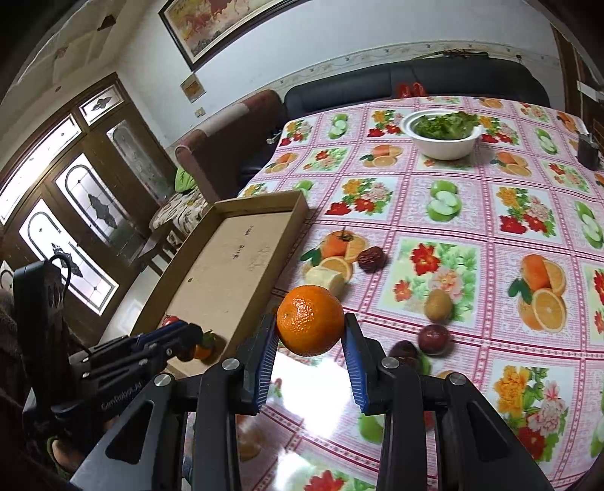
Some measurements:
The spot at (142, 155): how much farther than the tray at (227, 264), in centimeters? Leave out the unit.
198.7
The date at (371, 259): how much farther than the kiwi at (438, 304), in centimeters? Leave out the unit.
6.7
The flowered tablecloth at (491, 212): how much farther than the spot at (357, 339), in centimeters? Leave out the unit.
13.0
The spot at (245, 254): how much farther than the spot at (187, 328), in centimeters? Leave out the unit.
17.0
